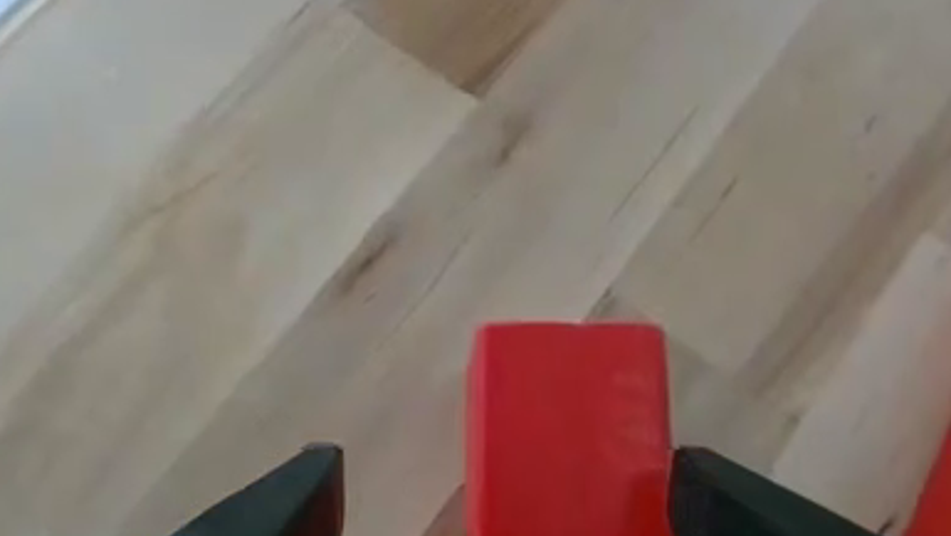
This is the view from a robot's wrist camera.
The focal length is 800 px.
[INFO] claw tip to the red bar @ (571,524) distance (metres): 0.011
